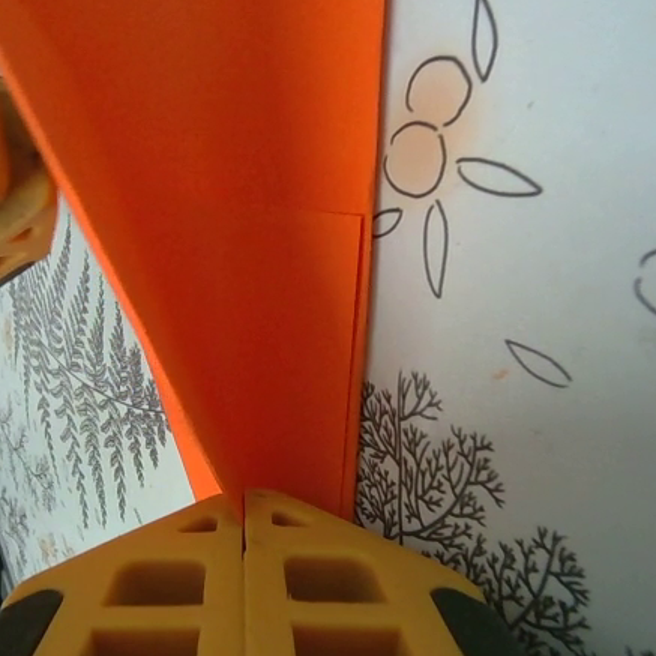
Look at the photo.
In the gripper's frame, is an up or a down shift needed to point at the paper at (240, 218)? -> up
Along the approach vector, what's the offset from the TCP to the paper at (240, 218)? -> 9 mm
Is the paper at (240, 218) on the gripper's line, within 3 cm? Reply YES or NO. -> NO
